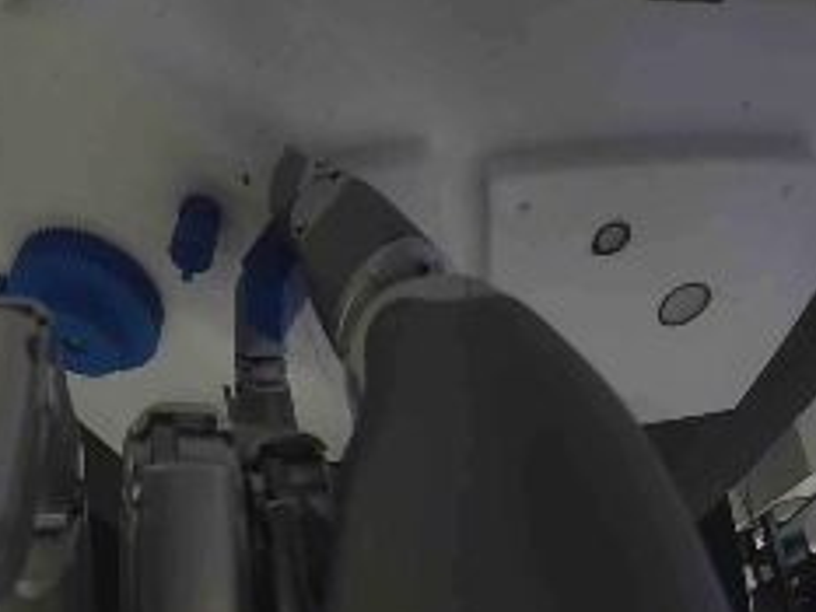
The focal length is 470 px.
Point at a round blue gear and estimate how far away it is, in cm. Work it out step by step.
Position in the image: (106, 312)
Opposite edges: (33, 235), (142, 362)
Size in the image = √((142 - 33)² + (362 - 235)²) = 167 px
Actual size ≈ 5.7 cm
Distance = focal length × actual size / size in the image = 470 × 5.7 / 167 = 16.0 cm
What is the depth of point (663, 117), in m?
0.109
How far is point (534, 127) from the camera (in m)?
0.117
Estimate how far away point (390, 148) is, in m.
0.124
